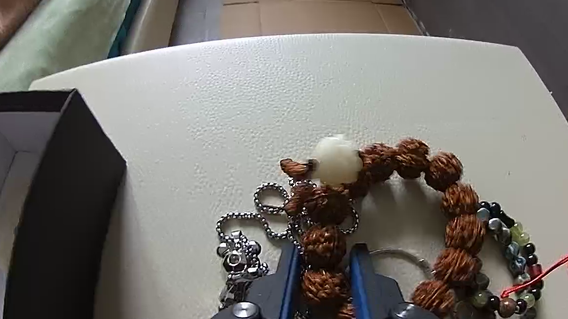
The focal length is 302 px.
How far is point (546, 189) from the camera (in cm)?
16.1
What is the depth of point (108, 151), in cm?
11.5
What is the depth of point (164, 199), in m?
0.130
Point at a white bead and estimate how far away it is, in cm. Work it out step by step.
Position in the image: (338, 160)
Edges: (315, 160), (361, 161)
Span in the image = √((361 − 315)² + (161 − 160)²) = 46 px
Real span ≈ 1.9 cm
Distance from the camera = focal length × real span ÷ span in the image = 302 × 1.9 ÷ 46 = 12.5 cm
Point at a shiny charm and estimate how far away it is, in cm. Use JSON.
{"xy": [239, 258], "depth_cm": 11.9}
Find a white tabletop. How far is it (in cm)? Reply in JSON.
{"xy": [232, 109], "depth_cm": 15.8}
